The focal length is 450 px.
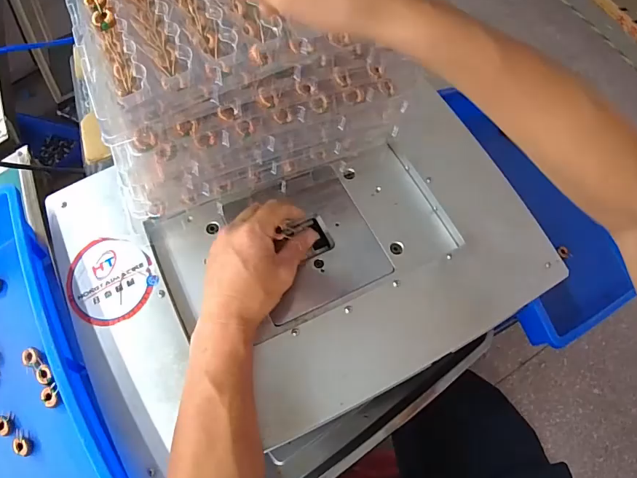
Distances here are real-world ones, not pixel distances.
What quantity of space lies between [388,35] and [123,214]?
13.28 inches

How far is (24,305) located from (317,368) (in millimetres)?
334

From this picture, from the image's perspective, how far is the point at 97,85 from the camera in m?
0.32

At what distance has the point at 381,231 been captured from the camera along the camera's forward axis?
0.48 m

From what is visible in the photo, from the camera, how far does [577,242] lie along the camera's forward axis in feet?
2.04

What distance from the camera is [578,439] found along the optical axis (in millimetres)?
1025

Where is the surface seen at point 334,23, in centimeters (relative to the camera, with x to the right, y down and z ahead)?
(0.9, -12.8, 24.3)

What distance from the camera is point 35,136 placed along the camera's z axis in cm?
135.7

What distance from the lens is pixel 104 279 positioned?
0.41m

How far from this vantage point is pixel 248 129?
387 millimetres

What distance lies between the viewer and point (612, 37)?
182.1 centimetres

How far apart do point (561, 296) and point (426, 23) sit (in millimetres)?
529

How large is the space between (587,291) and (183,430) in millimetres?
594

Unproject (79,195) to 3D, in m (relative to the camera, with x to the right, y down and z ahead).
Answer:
(-0.264, -0.052, 0.444)

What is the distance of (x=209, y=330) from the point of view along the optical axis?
1.164ft

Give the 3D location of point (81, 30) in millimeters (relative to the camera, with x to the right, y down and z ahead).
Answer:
(-205, -184, 318)
